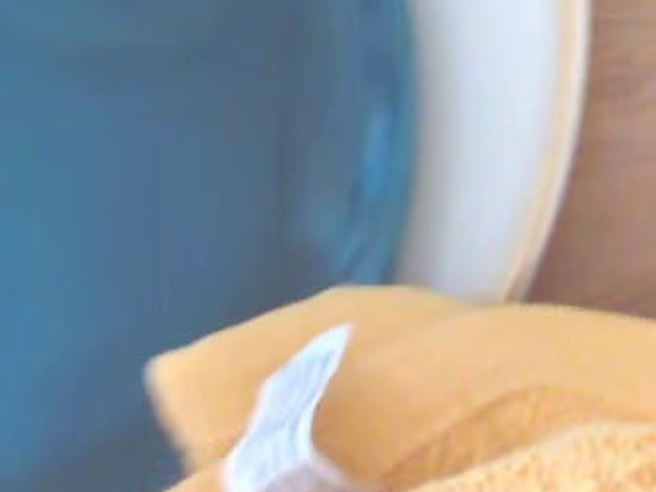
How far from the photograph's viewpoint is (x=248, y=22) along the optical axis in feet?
0.780

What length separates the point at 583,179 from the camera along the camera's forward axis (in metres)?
0.233

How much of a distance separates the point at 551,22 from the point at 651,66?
2.4 cm

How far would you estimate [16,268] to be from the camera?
0.828 feet

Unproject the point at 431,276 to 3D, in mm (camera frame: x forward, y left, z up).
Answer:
(227, -20, -6)

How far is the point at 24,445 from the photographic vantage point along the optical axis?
0.255 meters

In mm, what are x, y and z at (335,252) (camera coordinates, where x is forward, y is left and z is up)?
(235, -2, -1)

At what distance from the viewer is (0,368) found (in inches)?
10.02

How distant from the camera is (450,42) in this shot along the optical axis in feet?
0.741

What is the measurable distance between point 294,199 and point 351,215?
12 mm

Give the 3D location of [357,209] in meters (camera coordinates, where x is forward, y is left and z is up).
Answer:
(0.234, -0.006, 0.007)

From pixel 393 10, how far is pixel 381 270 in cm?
5.0

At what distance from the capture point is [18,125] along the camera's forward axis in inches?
9.87

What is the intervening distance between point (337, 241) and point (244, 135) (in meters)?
0.029

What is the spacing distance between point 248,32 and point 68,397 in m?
0.084

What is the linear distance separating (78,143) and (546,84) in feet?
0.316

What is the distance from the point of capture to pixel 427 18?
22.7 cm

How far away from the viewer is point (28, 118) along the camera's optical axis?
25.0cm
